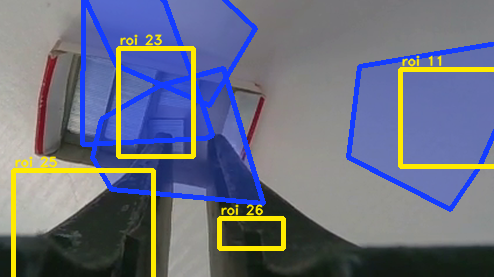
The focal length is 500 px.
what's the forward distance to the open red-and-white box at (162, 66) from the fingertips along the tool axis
0.025 m
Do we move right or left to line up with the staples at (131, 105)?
left
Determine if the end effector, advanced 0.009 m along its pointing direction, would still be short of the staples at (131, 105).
yes
